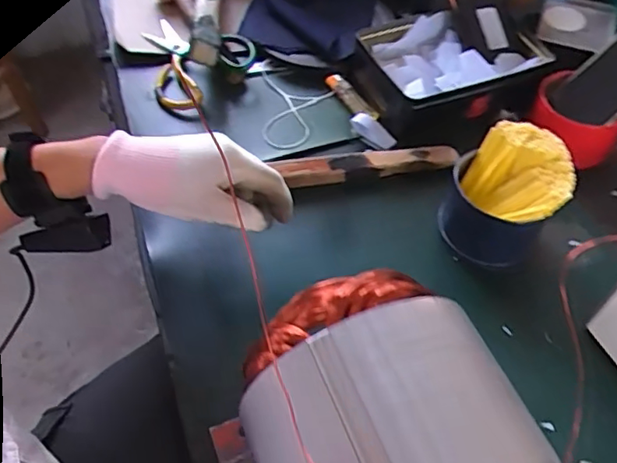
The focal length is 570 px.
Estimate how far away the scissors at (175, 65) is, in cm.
75.3
